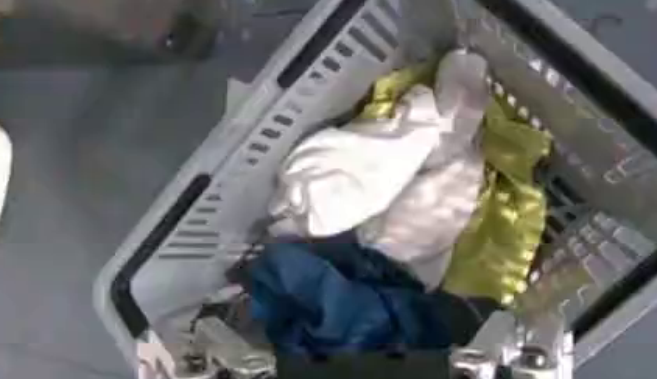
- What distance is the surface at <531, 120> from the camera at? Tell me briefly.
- Relative to the camera, the surface at <531, 120> sits at a depth of 45.0 centimeters.
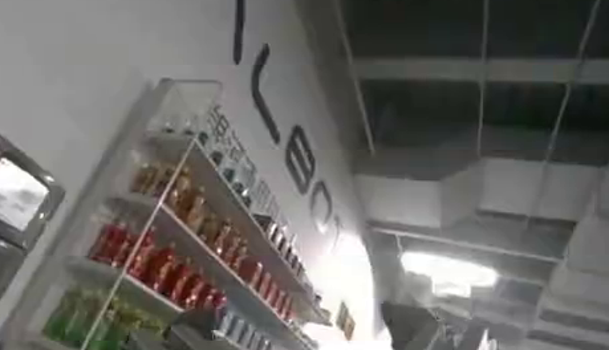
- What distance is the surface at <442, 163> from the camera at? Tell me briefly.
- Relative to the camera, the surface at <442, 163> sits at a depth of 510.3 centimeters.
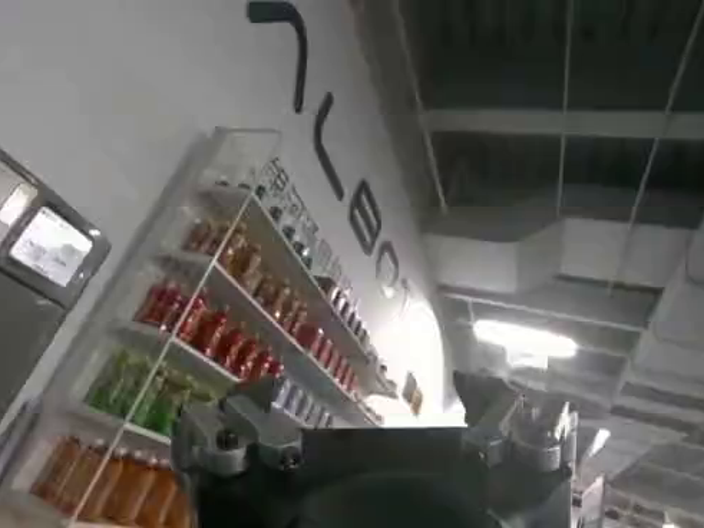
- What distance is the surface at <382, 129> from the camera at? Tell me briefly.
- Relative to the camera, the surface at <382, 129> sits at a depth of 394.3 centimeters.
